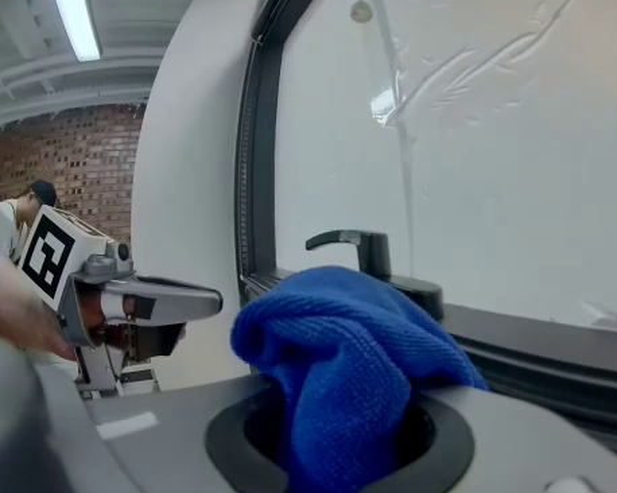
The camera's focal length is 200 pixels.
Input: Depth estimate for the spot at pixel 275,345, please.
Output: 73 millimetres
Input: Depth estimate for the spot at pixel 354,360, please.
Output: 59 millimetres
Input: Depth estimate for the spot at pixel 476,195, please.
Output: 116 millimetres
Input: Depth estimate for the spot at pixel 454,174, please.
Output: 131 millimetres
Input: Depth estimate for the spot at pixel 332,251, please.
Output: 292 millimetres
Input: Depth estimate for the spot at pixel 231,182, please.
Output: 578 millimetres
